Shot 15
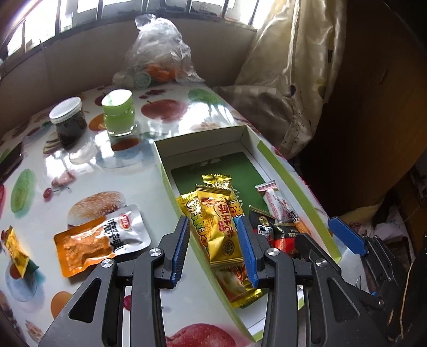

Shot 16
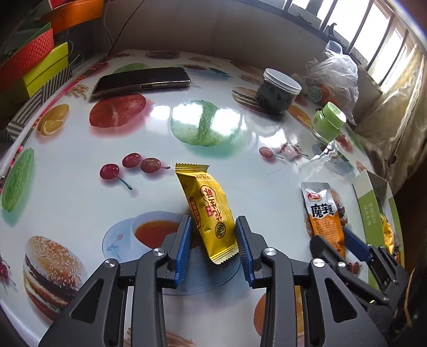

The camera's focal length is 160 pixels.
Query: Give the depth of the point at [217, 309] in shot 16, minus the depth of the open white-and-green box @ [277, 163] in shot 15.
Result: -4.7 inches
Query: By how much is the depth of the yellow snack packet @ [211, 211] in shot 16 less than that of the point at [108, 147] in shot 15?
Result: 4.1 inches
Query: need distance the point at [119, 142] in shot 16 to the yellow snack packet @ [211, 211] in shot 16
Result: about 4.8 inches
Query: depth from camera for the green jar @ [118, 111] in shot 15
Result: about 7.9 inches
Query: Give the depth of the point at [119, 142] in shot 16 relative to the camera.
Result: about 6.0 inches
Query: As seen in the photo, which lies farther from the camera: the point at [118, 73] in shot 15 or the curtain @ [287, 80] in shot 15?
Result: the curtain @ [287, 80] in shot 15
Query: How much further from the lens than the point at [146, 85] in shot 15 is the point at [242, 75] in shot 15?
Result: about 8.0 inches
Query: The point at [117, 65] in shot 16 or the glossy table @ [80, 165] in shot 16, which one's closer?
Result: the glossy table @ [80, 165] in shot 16
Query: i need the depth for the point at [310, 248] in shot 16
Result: about 5.4 inches
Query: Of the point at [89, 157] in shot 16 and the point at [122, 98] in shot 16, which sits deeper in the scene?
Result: the point at [122, 98] in shot 16
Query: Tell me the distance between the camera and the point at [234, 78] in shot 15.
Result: about 23.3 inches
